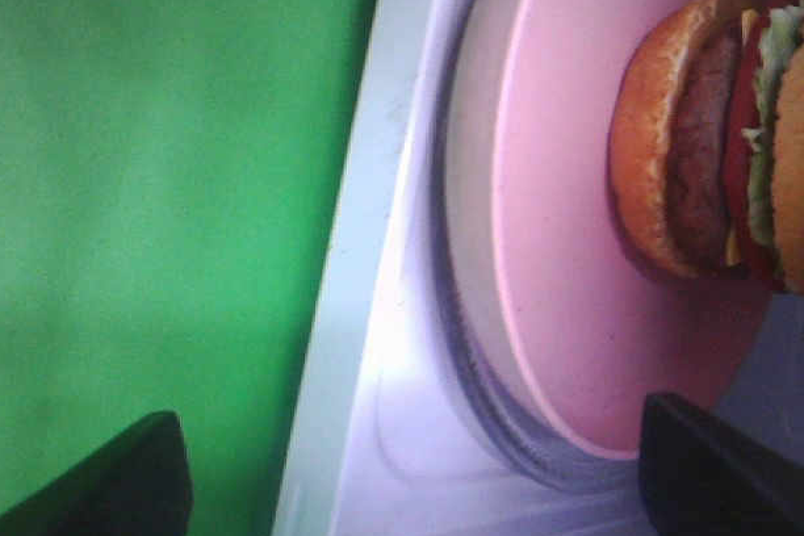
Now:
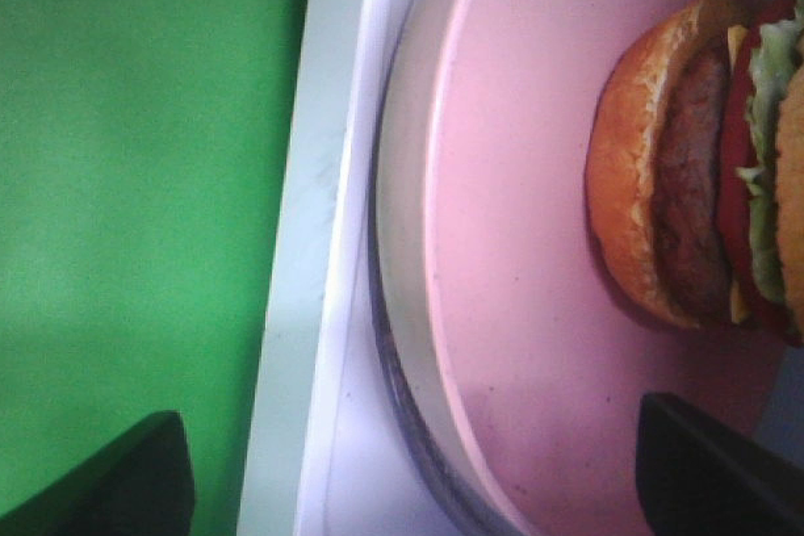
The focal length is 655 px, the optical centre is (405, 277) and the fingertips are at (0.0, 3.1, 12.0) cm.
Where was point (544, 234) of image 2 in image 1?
[571, 183]
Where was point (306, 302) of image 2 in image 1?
[372, 222]
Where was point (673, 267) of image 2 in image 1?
[681, 214]
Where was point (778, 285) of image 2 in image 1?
[769, 230]
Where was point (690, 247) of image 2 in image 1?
[697, 197]
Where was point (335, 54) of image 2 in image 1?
[410, 15]
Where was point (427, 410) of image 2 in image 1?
[476, 307]
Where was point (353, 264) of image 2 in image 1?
[415, 191]
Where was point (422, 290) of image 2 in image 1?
[487, 197]
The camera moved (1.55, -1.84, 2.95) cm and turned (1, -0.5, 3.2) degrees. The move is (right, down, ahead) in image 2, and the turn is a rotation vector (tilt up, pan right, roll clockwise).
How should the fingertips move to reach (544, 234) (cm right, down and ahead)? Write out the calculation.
Match in image 1: (571, 183)
Lens distortion: small
With the camera's turn undone = (571, 183) rotated by (-1, 0.5, -3.2) degrees = (571, 185)
Shift in y = 185 - 234 = -49 px
Pixels from centre = 185 - 277 = -92 px
Depth = (focal length * move down - pixels from centre * move ahead) / shift = (655 * (-1.84) - (-92) * 2.95) / (-49) = (-1205.2 - (-271.4)) / (-49) = -933.8 / (-49) = 19.1 cm
Right of the camera = (x - centre x) * depth / focal length = (544 - 405) * 19.1 / 655 = 4.1 cm
Down from the camera = (y - centre y) * depth / focal length = (234 - 277) * 19.1 / 655 = -1.3 cm
Offset = (right, down, depth) - fingertips = (4.1, -1.3, 19.1) - (0.0, 3.1, 12.0) = (4.1, -4.4, 7.1) cm
Between the fingers? no
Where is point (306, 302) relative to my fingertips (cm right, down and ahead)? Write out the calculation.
Match in image 1: (372, 222)
Lens distortion: small
With the camera's turn undone = (372, 222) rotated by (-1, 0.5, -3.2) degrees = (375, 235)
Shift in x = 375 - 306 = 69 px
Pixels from centre = 375 - 405 = -30 px
Depth = (focal length * move right - pixels from centre * move ahead) / shift = (655 * 1.55 - (-30) * 2.95) / 69 = (1015.25 - (-88.5)) / 69 = 1103.75 / 69 = 16.0 cm
Right of the camera = (x - centre x) * depth / focal length = (306 - 405) * 16.0 / 655 = -2.4 cm
Down from the camera = (y - centre y) * depth / focal length = (302 - 277) * 16.0 / 655 = 0.6 cm
Offset = (right, down, depth) - fingertips = (-2.4, 0.6, 16.0) - (0.0, 3.1, 12.0) = (-2.4, -2.5, 4.0) cm
Between the fingers? no
